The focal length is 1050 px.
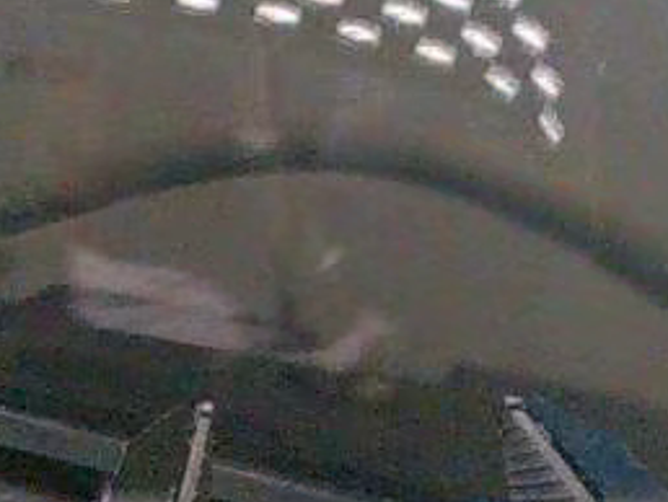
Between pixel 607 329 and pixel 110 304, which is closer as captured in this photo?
pixel 607 329

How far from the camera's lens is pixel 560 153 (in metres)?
0.241

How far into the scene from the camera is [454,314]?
0.258m

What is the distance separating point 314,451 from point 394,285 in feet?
0.172

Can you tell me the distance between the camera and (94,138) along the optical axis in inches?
10.86

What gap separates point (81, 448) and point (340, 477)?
0.071 meters

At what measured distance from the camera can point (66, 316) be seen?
0.293m

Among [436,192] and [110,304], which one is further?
[110,304]

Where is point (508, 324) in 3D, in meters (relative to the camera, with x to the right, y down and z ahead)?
(0.041, 0.018, 0.255)

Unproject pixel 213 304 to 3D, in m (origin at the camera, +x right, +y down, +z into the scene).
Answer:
(-0.032, 0.014, 0.278)

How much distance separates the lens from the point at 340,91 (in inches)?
9.95

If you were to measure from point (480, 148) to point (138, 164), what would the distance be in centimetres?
8.9

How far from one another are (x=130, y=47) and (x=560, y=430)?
19.2 centimetres

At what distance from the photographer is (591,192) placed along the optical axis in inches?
9.48

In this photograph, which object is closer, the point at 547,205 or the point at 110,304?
the point at 547,205

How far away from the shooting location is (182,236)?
0.906 ft

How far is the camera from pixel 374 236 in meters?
0.260

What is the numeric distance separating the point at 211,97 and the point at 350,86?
0.120ft

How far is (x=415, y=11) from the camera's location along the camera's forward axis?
24.2 cm

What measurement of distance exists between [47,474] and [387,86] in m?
0.146

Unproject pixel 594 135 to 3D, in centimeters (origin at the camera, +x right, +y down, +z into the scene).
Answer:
(5.7, -2.5, 23.8)
